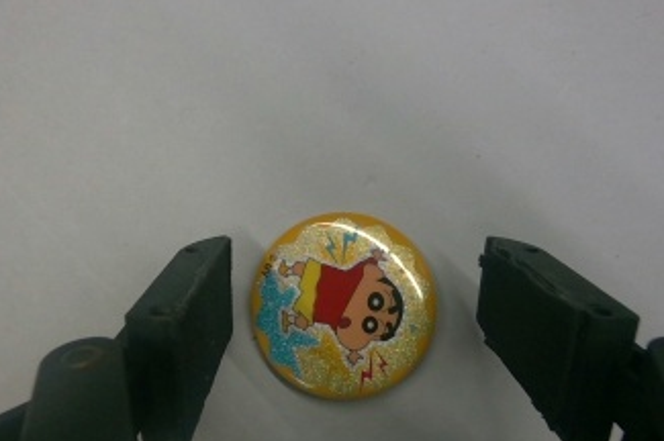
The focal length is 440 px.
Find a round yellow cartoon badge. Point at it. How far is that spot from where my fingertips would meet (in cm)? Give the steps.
Where the fingertips would meet: at (350, 274), depth: about 11.2 cm
Round yellow cartoon badge: at (344, 305), depth: about 10.3 cm
Ahead = object depth - fingertip depth = 10.3 - 11.2 = -0.9 cm
Right of the fingertips: about -0.2 cm
Down from the fingertips: about 0.6 cm
Total distance = sqrt(ahead^2 + right^2 + down^2) = sqrt((-0.9)^2 + (-0.2)^2 + 0.6^2) = 1.1 cm
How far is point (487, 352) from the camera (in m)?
0.107
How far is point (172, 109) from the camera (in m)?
0.118
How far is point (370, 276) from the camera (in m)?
0.103
